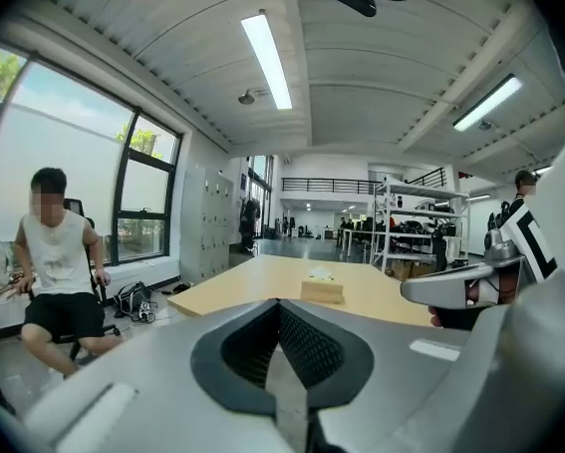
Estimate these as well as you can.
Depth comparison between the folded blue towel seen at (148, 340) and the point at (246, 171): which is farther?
No folded blue towel in view, so I can't say.

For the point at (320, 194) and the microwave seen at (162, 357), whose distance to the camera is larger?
I can't answer that: there isn't a microwave in the photo.

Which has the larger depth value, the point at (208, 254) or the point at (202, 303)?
the point at (208, 254)

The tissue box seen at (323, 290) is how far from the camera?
roughly 0.53 metres

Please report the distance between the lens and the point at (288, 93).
roughly 1.31 metres

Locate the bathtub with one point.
I don't see any bathtub in this image.

